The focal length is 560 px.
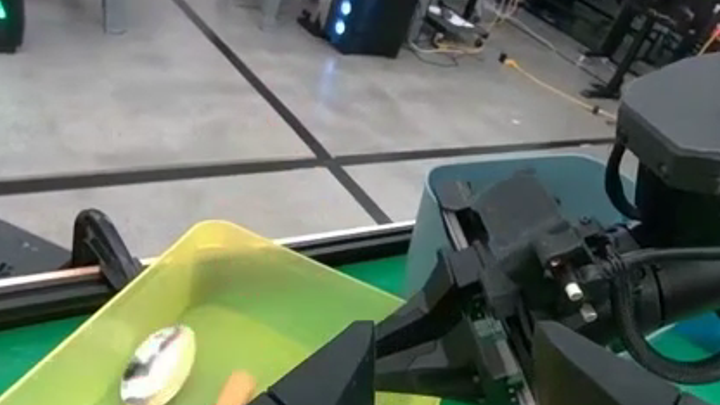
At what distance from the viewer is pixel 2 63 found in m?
2.205

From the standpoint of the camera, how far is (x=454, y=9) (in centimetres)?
426.0

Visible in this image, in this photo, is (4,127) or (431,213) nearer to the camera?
(431,213)

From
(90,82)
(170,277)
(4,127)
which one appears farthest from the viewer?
(90,82)

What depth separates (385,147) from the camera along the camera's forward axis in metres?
2.518

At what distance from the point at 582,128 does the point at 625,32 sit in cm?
162.1

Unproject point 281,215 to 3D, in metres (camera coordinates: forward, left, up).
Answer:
(1.894, 0.256, -0.047)

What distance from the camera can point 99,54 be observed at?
2.471 m

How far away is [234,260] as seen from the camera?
389 millimetres

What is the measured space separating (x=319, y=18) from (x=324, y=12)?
0.069 m

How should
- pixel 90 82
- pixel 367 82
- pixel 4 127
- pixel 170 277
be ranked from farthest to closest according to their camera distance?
pixel 367 82 → pixel 90 82 → pixel 4 127 → pixel 170 277

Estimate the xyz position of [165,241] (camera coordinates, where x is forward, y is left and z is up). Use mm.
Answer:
(1639, 550, -115)

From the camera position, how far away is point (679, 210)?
0.741ft

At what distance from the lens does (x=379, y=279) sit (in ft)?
1.599

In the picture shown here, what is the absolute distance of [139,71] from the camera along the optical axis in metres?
2.441

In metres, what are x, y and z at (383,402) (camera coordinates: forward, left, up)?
(0.372, -0.016, -0.136)

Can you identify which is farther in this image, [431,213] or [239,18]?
[239,18]

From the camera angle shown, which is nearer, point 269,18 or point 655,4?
point 269,18

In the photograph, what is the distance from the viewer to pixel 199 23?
10.106 ft

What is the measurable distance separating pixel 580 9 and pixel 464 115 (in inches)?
107.78

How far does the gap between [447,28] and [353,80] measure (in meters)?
1.237

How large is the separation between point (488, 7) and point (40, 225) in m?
4.192

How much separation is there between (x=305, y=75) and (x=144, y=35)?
0.758 meters
